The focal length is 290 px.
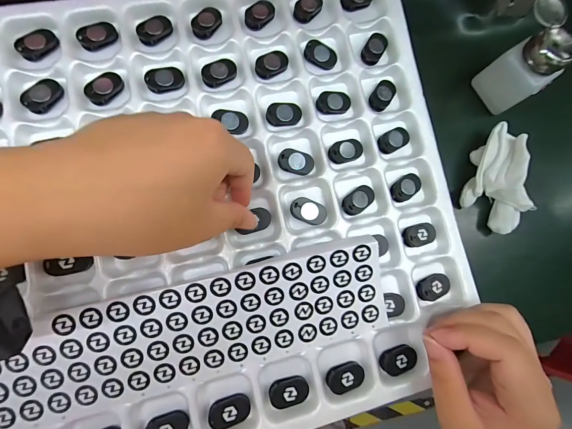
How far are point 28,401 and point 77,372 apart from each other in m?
0.03

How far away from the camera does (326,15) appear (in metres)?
0.25

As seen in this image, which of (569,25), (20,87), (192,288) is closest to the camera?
(192,288)

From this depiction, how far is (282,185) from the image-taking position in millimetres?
228

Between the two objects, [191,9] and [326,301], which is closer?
[326,301]

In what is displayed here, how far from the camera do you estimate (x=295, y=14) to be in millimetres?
251

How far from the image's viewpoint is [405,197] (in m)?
0.24

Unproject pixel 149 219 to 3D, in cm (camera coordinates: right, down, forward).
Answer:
(-6.3, 0.2, 13.9)

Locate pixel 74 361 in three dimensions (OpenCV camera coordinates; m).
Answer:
(-0.136, 0.095, 0.197)

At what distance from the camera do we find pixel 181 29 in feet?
0.78

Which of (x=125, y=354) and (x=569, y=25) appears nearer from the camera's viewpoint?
(x=125, y=354)

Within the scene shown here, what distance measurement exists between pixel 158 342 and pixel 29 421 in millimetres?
91

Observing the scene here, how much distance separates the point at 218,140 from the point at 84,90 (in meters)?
0.15

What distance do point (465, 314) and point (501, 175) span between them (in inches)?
6.88

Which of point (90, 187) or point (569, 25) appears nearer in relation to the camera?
point (90, 187)

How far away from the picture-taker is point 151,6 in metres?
0.24

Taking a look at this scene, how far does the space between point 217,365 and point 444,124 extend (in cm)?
37.1

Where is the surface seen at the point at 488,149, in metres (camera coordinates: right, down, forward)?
(0.209, -0.066, 0.286)

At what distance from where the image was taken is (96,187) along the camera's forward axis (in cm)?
12.0

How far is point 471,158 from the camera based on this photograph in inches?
11.85

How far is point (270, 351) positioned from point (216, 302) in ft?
0.17

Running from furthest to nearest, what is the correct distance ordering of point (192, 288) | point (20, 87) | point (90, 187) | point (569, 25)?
point (569, 25)
point (20, 87)
point (192, 288)
point (90, 187)

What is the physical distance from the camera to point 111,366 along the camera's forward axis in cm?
19.9
